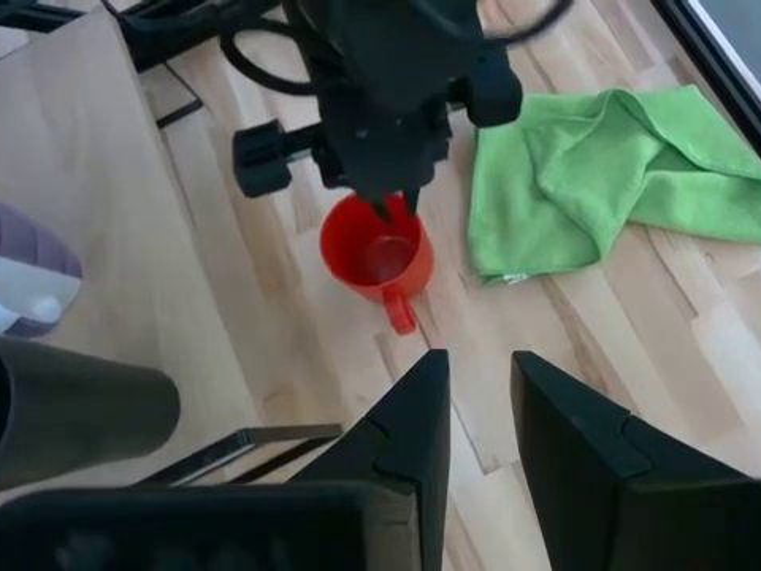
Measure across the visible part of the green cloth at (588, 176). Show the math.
Actual span ≈ 26.2 cm
Opposite edges: (472, 192), (755, 154)
Span in pixels = √((755 - 472)² + (192 - 154)²) = 286 px
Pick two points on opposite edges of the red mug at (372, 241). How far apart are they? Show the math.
Actual span ≈ 10.6 cm
Opposite edges: (335, 208), (424, 287)
Span in pixels = √((424 - 335)² + (287 - 208)²) = 119 px
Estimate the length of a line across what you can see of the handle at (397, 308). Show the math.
Actual span ≈ 3.9 cm
Opposite edges: (392, 292), (407, 333)
Span in pixels = √((407 - 392)² + (333 - 292)²) = 44 px
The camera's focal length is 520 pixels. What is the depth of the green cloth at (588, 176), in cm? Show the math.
Distance = focal length × actual span / span in pixels = 520 × 26.2 / 286 = 47.6 cm
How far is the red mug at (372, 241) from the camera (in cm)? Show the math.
Distance = focal length × actual span / span in pixels = 520 × 10.6 / 119 = 46.3 cm
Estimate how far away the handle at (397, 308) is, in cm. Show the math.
Distance = focal length × actual span / span in pixels = 520 × 3.9 / 44 = 46.1 cm
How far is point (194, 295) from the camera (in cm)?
36.4
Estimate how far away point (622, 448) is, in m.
0.067
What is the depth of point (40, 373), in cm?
23.8
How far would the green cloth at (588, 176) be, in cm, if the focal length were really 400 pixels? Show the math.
Distance = focal length × actual span / span in pixels = 400 × 26.2 / 286 = 36.6 cm
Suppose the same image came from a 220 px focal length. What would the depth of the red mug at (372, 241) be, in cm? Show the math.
Distance = focal length × actual span / span in pixels = 220 × 10.6 / 119 = 19.6 cm
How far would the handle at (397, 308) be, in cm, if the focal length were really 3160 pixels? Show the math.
Distance = focal length × actual span / span in pixels = 3160 × 3.9 / 44 = 280.1 cm
